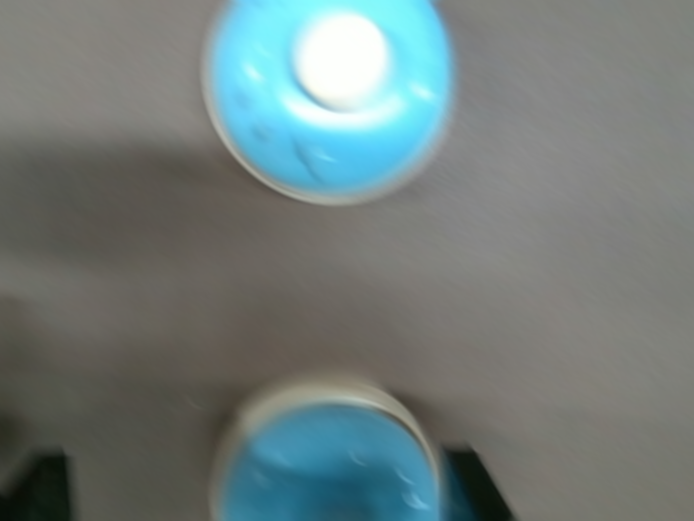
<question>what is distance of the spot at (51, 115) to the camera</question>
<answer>0.17 m</answer>
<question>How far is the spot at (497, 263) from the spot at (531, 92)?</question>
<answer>0.05 m</answer>
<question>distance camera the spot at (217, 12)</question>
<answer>0.17 m</answer>
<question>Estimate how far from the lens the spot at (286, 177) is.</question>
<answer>0.15 m</answer>
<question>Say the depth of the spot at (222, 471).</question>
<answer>0.17 m</answer>
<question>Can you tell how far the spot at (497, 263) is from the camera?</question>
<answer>0.18 m</answer>
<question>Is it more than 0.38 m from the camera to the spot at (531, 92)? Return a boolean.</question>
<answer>false</answer>
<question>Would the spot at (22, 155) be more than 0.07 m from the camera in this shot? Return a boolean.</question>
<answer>true</answer>
